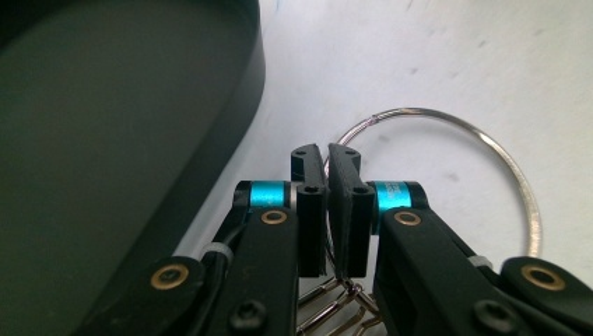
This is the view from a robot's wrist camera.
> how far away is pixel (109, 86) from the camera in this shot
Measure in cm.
14.4 cm
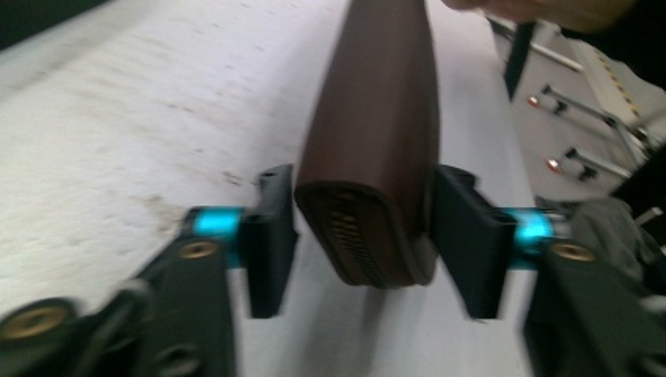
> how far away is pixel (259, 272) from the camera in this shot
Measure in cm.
7.9 cm
